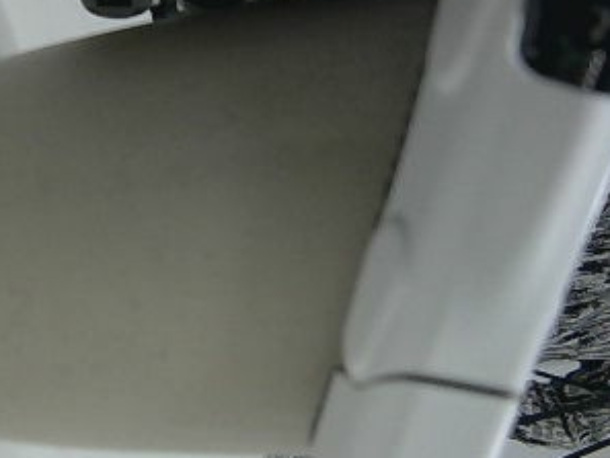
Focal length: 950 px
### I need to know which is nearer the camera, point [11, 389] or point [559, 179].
point [559, 179]

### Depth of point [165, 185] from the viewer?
approximately 111 mm

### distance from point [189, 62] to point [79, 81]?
approximately 16 mm

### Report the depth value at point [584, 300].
approximately 1561 mm

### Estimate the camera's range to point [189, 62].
approximately 116 mm

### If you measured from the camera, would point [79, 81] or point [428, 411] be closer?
point [428, 411]

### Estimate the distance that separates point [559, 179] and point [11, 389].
approximately 77 mm

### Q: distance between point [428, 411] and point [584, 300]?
approximately 1535 mm

